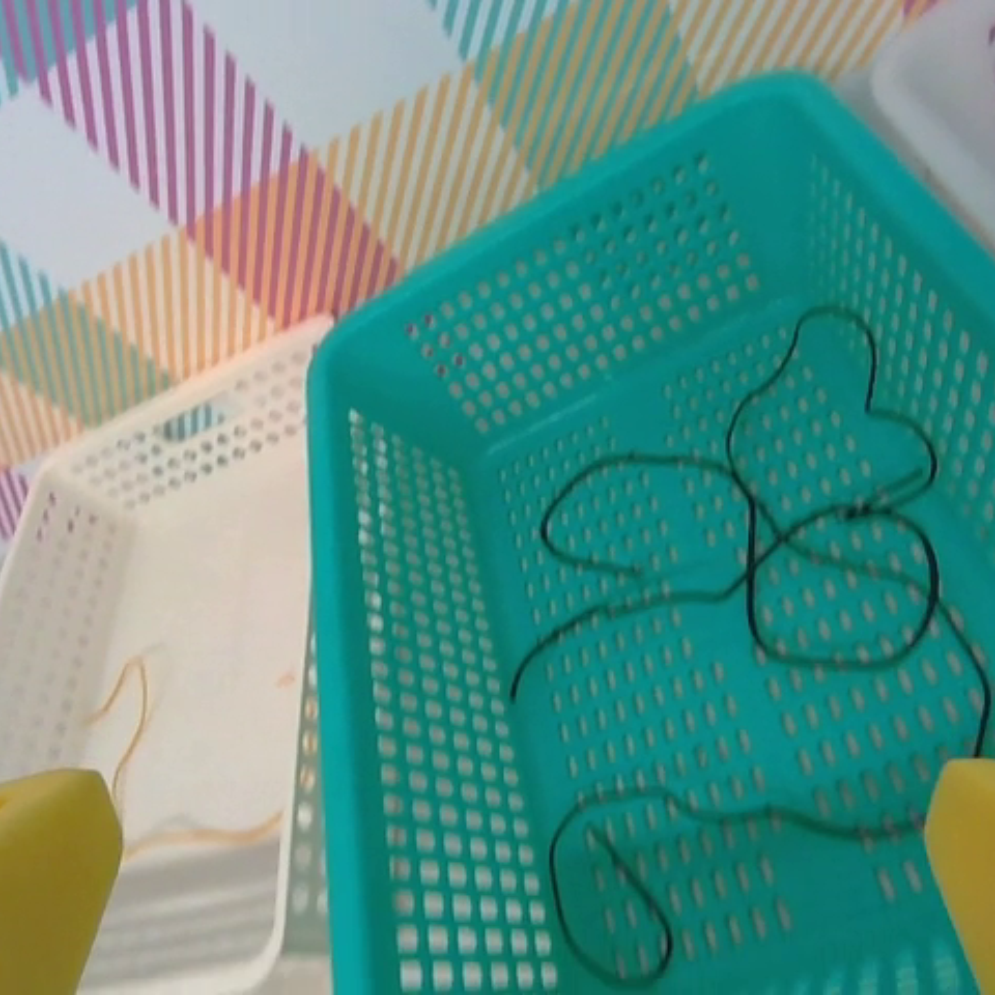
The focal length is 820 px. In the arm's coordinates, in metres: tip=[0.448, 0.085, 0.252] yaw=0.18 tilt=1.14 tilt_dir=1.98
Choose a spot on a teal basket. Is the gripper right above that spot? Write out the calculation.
Teal basket: pixel (730, 508)
Spot straight below the gripper: (847, 985)
Offset right in the picture ~ -0.006 m
Offset up in the picture ~ 0.186 m
Picture right, in the arm's axes = (cos(yaw), sin(yaw)) = (cos(0.18), sin(0.18)) = (0.984, 0.179)
Picture up, in the arm's axes = (-sin(yaw), cos(yaw)) = (-0.179, 0.984)
Move = offset right * picture right + offset up * picture up = -0.006 * (0.984, 0.179) + 0.186 * (-0.179, 0.984) = (-0.039, 0.182) m
Target = tip + move = (0.448, 0.085) + (-0.039, 0.182) = (0.409, 0.267) m
Length of the move = sqrt((-0.039)**2 + 0.182**2) = 0.186 m
Lined up (within 0.02 m)? 0.186 >= 0.02, so no
